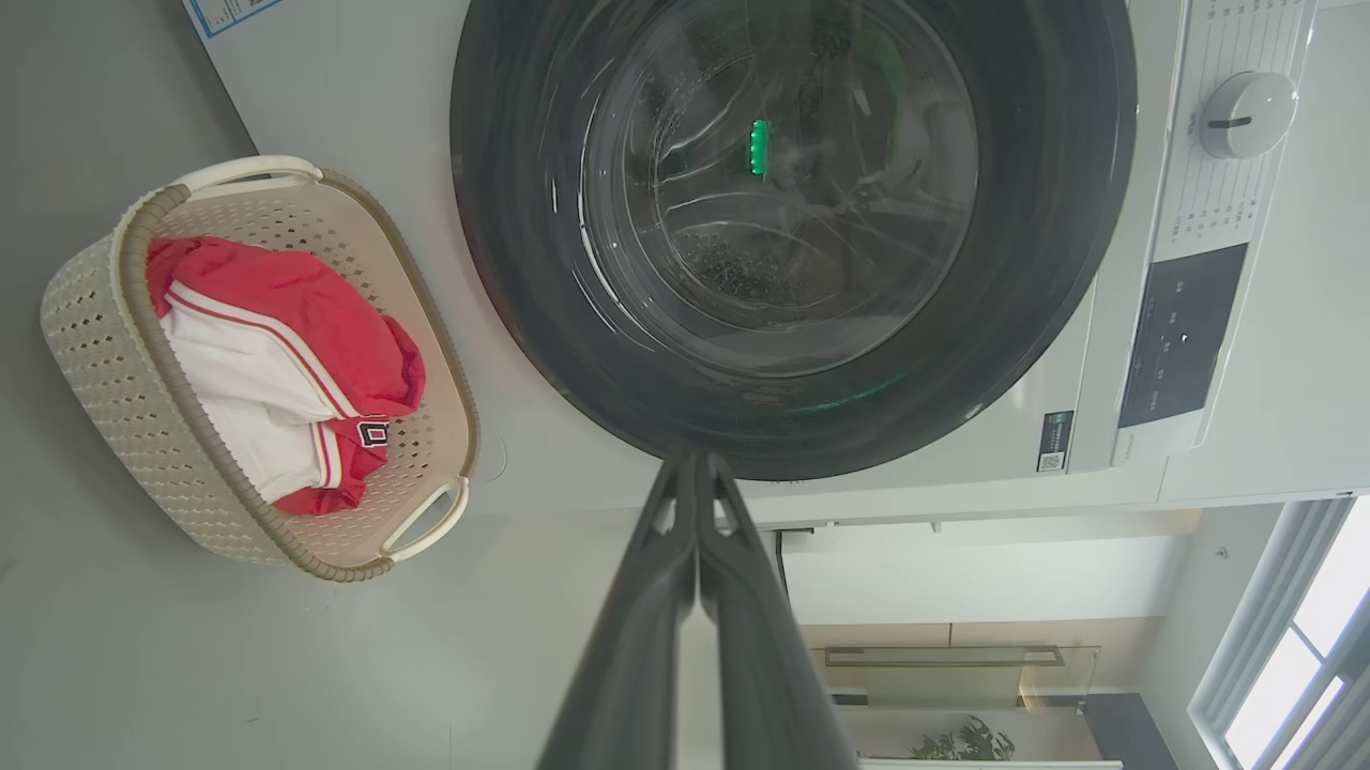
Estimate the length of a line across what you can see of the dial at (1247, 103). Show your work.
Actual span ~ 6.1 cm
Edges: (1247, 71), (1247, 158)
Apparent span = 158 - 71 = 87 px
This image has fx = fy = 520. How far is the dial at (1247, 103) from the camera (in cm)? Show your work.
Depth = focal length * actual span / apparent span = 520 * 6.1 / 87 = 36.5 cm
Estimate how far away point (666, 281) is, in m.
0.49
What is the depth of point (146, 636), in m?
0.36
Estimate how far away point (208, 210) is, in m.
0.33
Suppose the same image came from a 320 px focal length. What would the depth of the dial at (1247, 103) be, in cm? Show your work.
Depth = focal length * actual span / apparent span = 320 * 6.1 / 87 = 22.4 cm
